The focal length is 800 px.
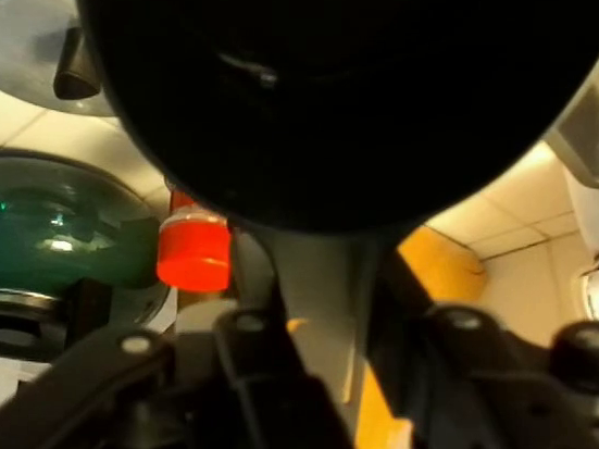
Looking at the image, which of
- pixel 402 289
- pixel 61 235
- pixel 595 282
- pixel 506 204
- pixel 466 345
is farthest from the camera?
pixel 506 204

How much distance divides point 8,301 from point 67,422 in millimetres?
471

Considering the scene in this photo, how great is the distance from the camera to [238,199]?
14.7 cm

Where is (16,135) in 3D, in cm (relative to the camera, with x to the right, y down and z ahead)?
(-18.7, -5.9, 50.6)

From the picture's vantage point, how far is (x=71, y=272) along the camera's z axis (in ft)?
1.74

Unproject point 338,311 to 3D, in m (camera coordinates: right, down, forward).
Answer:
(0.007, 0.016, 0.153)

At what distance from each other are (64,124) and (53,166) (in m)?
0.04

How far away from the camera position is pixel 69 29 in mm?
375

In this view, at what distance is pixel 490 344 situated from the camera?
0.416 ft

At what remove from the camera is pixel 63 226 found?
20.06 inches

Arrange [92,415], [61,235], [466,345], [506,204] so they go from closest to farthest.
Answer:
[92,415] → [466,345] → [61,235] → [506,204]

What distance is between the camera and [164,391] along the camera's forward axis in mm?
116

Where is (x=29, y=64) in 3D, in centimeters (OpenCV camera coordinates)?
(-14.1, -8.4, 39.8)

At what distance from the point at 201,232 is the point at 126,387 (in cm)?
30.6

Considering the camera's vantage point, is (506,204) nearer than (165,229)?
No

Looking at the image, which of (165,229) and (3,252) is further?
(3,252)

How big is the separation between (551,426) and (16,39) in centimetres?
34.7

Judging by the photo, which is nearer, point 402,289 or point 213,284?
point 402,289

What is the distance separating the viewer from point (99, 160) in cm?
53.8

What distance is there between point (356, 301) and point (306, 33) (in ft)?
0.20

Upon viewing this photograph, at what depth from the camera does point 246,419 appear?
98 millimetres

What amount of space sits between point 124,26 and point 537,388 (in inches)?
3.47

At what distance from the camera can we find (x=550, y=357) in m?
0.13
